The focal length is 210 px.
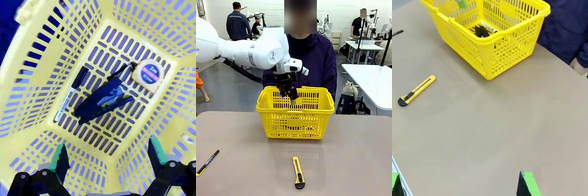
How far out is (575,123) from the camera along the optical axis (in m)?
0.527

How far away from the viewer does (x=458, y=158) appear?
1.727 ft

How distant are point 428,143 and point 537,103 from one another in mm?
316

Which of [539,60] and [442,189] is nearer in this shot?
[442,189]

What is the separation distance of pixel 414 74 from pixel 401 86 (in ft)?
0.206

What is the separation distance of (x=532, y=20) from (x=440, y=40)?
1.323 feet

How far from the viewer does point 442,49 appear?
756 mm

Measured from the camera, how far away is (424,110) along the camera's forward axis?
628 millimetres

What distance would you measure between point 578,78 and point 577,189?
314 millimetres

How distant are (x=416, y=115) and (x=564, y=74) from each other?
1.509 ft

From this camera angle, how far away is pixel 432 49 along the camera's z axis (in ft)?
2.555

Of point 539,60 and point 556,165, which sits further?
point 539,60

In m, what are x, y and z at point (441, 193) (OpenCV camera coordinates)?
(-0.113, 0.232, 0.476)

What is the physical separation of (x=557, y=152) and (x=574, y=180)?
8.2 centimetres

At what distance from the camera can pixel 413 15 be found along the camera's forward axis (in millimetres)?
949

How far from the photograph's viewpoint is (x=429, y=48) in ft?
2.583

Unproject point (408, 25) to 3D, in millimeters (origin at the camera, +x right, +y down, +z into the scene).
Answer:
(-365, -342, 905)

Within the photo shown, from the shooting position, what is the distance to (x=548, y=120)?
1.789 ft

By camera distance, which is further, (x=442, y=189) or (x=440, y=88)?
(x=440, y=88)

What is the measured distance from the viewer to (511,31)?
50.7cm

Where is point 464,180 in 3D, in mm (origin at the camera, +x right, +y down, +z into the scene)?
(-57, 200, 490)
